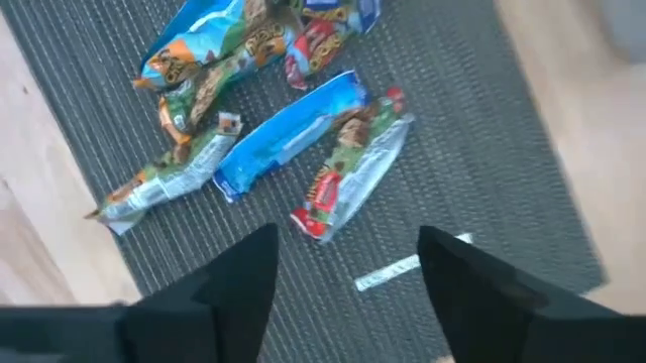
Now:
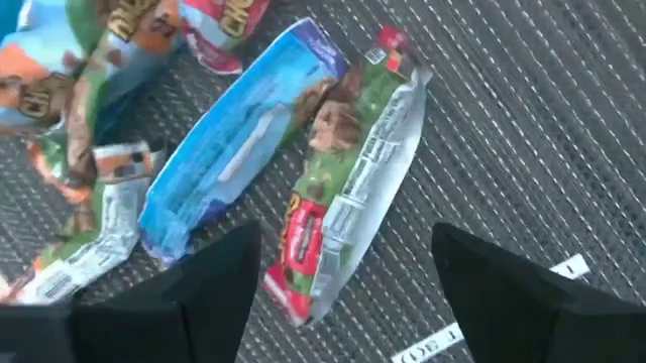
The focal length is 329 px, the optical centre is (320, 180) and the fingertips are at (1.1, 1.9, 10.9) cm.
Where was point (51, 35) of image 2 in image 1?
[205, 40]
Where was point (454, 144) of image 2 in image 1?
[416, 159]
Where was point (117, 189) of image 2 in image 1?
[220, 139]
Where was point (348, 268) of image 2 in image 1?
[345, 217]
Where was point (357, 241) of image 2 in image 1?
[354, 201]
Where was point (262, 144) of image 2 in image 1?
[312, 134]
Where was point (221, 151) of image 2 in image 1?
[289, 132]
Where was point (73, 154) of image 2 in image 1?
[195, 112]
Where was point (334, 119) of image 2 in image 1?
[355, 129]
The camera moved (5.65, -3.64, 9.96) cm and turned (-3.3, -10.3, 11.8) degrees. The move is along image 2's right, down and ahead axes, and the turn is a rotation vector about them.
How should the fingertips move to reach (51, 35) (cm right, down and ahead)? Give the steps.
In image 1: (205, 40)
Lens distortion: small
With the camera's turn undone = (205, 40) rotated by (3.3, 10.3, -11.8) degrees = (239, 45)
Disparity in x = 239 − 51 = 188 px
Pixels from centre = 239 − 320 = -81 px
Depth = (focal length × move right − pixels from centre × move ahead) ÷ disparity = (329 × 5.65 − (-81) × 9.96) ÷ 188 = (1858.85 − (-806.76)) ÷ 188 = 2665.61 ÷ 188 = 14.2 cm
Right of the camera ≈ -11.8 cm
Down from the camera ≈ -6.3 cm
Offset = (right, down, depth) − fingertips = (-11.8, -6.3, 14.2) − (1.1, 1.9, 10.9) = (-12.9, -8.2, 3.3) cm
Between the fingers? no
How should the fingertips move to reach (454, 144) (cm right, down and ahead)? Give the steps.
In image 1: (416, 159)
Lens distortion: small
With the camera's turn undone = (416, 159) rotated by (3.3, 10.3, -11.8) degrees = (476, 111)
Disparity in y = 111 − 144 = -33 px
Pixels from centre = 111 − 180 = -69 px
Depth = (focal length × move down − pixels from centre × move ahead) ÷ disparity = (329 × (-3.64) − (-69) × 9.96) ÷ (-33) = (-1197.56 − (-687.24)) ÷ (-33) = -510.32 ÷ (-33) = 15.5 cm
Right of the camera = (x − centre x) × depth ÷ focal length = (454 − 320) × 15.5 ÷ 329 = 6.3 cm
Down from the camera = (y − centre y) × depth ÷ focal length = (144 − 180) × 15.5 ÷ 329 = -1.7 cm
Offset = (right, down, depth) − fingertips = (6.3, -1.7, 15.5) − (1.1, 1.9, 10.9) = (5.2, -3.6, 4.6) cm
Between the fingers? no
